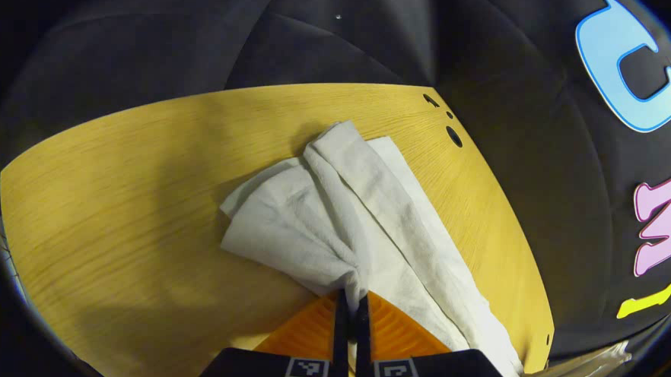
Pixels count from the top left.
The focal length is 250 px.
Looking at the spot at pixel (207, 297) and the spot at pixel (370, 121), what sits nearer the lens is the spot at pixel (207, 297).
Looking at the spot at pixel (418, 45) and the spot at pixel (296, 90), what sits nearer the lens is the spot at pixel (296, 90).
Looking at the spot at pixel (383, 195) and the spot at pixel (307, 315), what sits nearer the lens is the spot at pixel (307, 315).
